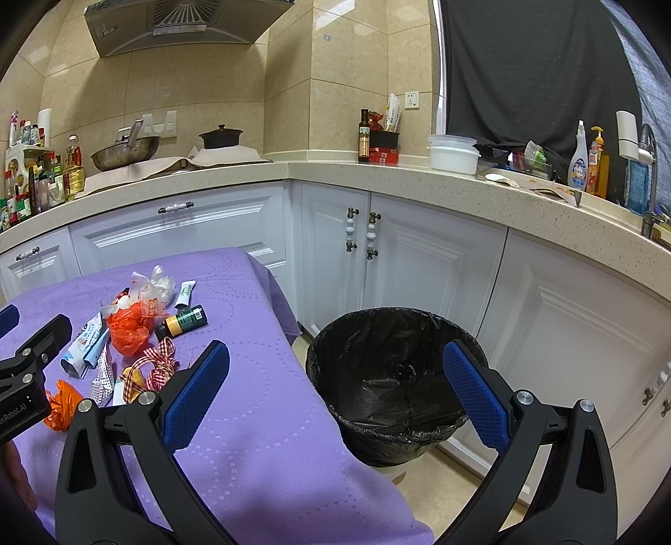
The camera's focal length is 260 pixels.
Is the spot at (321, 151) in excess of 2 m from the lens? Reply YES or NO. NO
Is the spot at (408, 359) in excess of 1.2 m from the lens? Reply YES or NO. NO
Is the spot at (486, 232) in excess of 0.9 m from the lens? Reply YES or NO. NO
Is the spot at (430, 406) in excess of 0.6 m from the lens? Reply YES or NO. NO
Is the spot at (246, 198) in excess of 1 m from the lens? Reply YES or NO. NO
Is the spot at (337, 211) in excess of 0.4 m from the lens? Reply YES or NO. YES
